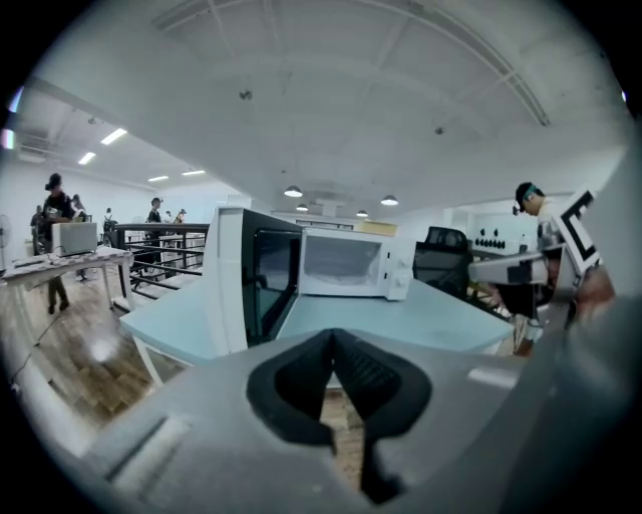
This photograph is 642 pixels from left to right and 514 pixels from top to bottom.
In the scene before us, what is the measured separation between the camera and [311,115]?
2404mm

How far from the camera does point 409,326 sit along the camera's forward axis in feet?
1.339

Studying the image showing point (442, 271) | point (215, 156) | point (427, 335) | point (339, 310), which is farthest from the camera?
point (215, 156)

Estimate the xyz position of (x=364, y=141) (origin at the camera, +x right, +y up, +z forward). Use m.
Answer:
(0.883, 2.699, 2.977)

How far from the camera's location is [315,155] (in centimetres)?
357.1

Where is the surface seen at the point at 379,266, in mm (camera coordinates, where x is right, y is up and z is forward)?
(216, -41, 598)

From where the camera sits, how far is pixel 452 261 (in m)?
1.015

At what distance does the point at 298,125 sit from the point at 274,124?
51.2cm

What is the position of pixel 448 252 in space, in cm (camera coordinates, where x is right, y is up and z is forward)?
(98.7, 3.3, 103.1)

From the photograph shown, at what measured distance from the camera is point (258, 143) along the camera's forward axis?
2.754 meters

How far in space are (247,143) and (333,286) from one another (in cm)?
365.6

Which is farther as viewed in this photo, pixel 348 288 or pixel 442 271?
pixel 442 271

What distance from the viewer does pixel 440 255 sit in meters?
1.038

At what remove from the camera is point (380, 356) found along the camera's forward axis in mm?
71

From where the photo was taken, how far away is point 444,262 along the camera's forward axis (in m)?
1.027

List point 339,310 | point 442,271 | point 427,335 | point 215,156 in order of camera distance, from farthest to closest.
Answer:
1. point 215,156
2. point 442,271
3. point 339,310
4. point 427,335

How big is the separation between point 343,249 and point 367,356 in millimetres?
601

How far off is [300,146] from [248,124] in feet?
4.454

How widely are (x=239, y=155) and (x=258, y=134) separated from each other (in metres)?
0.628

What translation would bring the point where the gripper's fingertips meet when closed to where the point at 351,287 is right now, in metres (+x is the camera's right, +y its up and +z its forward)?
(0.096, -0.076, 0.508)

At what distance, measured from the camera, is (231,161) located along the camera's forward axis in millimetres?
2683

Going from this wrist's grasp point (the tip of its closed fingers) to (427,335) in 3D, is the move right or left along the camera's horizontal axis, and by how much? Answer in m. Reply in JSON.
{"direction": "right", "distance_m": 0.280}

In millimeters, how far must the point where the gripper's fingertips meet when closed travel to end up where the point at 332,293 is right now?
515

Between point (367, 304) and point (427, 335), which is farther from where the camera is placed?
point (367, 304)

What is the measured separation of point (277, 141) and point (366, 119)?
2.015 meters

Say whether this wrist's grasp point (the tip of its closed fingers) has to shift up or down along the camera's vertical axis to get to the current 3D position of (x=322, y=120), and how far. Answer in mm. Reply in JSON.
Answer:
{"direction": "up", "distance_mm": 2889}
